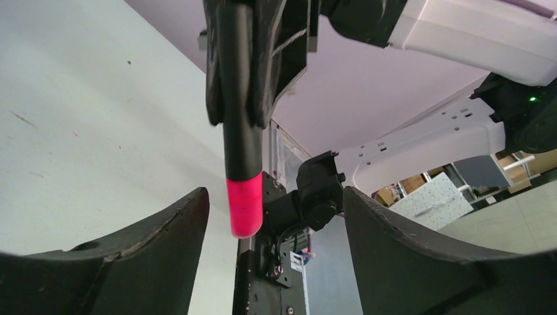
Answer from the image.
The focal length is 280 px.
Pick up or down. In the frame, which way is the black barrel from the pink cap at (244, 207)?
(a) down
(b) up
(b) up
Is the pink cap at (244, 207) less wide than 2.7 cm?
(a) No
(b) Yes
(b) Yes
